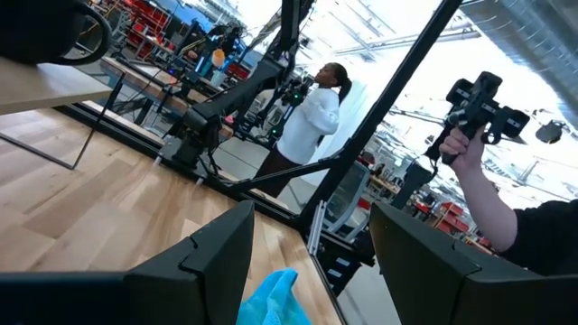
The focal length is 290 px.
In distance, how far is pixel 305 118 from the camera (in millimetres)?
1953

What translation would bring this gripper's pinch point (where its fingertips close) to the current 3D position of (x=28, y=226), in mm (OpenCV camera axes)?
(-306, 50, 216)

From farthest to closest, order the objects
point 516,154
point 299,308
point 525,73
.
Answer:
point 516,154
point 525,73
point 299,308

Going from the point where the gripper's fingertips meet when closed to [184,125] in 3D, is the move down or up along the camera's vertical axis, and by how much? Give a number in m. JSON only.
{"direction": "up", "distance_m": 0.114}

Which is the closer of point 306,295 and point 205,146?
point 306,295

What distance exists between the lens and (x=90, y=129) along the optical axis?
63.7cm

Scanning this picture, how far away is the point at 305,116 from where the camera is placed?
6.387ft

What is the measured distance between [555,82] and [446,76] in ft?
4.703

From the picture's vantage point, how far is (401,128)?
15.641 feet

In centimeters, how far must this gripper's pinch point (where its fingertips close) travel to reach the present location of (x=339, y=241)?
80.9

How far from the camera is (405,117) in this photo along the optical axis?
4.712 meters

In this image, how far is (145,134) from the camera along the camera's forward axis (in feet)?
2.471

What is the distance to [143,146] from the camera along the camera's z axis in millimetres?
684

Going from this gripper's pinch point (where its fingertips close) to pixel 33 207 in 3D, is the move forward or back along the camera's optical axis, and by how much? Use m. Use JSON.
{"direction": "forward", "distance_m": 0.244}

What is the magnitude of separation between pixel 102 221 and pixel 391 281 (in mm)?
428

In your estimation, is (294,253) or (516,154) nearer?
(294,253)

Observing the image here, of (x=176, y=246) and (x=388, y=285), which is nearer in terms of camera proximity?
(x=176, y=246)

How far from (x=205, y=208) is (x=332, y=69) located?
64.19 inches

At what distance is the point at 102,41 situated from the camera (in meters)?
0.352

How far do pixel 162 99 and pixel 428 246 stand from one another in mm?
1764

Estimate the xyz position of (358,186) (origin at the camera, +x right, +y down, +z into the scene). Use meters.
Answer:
(0.602, 0.190, 2.592)

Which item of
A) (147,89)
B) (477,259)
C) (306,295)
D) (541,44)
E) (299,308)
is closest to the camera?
(477,259)

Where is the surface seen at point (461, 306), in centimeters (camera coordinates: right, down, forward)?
(3.5, 2.9, 5.9)

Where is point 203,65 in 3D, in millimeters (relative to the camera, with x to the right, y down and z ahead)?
(-614, -701, 2052)

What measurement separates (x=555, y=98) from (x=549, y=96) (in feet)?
0.182

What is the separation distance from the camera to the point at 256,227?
681 mm

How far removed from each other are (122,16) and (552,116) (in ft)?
19.105
